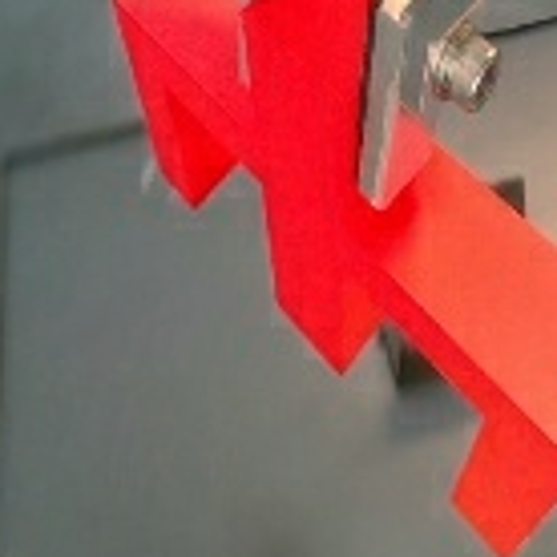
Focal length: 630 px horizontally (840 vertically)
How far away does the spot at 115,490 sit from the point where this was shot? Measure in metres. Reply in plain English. The spot at 115,490 lies at roughly 0.416 m from the camera.
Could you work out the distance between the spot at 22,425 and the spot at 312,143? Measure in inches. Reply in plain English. The real-world distance between the spot at 22,425 and the spot at 312,143 is approximately 14.0 in.
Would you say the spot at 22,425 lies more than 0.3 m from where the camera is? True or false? True
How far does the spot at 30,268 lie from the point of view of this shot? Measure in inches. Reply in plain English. The spot at 30,268 is at a depth of 19.5 in.
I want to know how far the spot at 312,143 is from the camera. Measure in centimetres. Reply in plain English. The spot at 312,143 lies at roughly 15.1 cm from the camera.
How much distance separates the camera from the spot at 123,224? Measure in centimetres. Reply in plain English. Looking through the camera, the spot at 123,224 is about 50.8 cm away.
